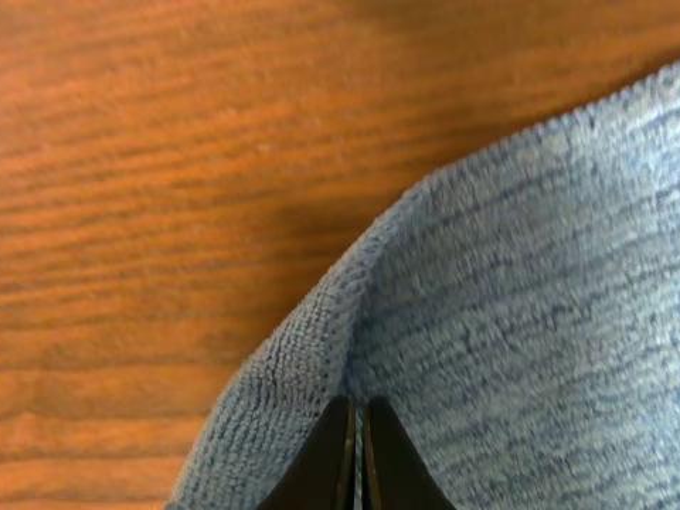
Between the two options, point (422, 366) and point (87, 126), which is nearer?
point (422, 366)

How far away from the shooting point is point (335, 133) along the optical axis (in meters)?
0.116

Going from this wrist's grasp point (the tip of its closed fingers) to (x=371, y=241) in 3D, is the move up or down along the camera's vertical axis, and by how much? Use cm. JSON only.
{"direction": "up", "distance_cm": 3.7}

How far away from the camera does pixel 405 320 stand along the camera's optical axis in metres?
0.108

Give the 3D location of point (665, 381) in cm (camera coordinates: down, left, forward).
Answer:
(2.8, -7.1, 9.7)

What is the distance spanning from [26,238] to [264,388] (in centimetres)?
7.7

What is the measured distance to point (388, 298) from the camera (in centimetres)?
10.9

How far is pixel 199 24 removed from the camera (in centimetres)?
12.5

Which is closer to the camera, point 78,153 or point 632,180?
point 632,180

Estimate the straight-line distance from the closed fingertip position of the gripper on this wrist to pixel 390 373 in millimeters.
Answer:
16

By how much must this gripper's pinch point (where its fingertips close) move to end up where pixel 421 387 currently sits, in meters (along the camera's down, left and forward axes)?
(-0.004, -0.016, 0.010)

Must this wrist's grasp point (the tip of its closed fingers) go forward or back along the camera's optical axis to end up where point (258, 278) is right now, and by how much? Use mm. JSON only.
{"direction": "forward", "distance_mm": 19}

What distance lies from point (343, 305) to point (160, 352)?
4.7 centimetres

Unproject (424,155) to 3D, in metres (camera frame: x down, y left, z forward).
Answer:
(-0.024, -0.021, 0.112)

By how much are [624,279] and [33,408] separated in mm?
147

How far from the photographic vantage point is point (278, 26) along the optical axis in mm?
122

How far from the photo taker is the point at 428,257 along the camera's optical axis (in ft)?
0.356

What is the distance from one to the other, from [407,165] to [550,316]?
0.160 feet

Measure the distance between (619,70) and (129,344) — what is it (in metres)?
0.138

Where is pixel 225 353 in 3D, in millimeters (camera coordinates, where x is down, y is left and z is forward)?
(24, 28, 113)

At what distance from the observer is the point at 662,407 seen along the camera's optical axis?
9.7cm

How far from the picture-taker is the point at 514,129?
0.359 feet

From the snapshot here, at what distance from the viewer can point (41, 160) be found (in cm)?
12.7

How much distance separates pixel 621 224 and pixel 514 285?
0.027 m
